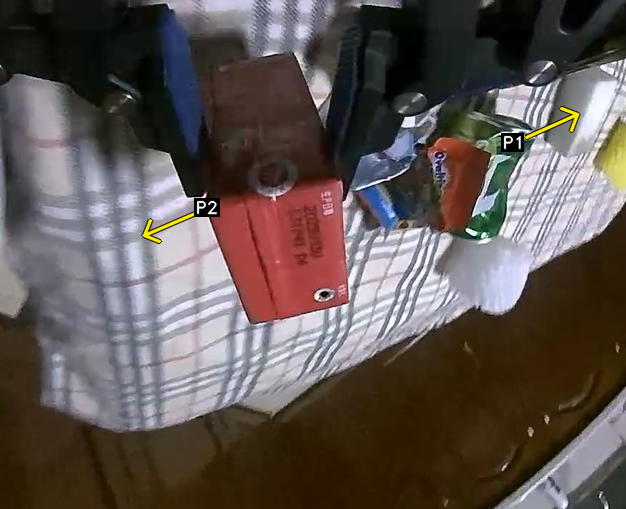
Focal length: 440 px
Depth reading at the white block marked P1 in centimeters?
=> That's 29.9 cm.
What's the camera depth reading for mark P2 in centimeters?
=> 18.9 cm or so.
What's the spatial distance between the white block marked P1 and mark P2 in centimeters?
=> My estimate is 32.7 cm.
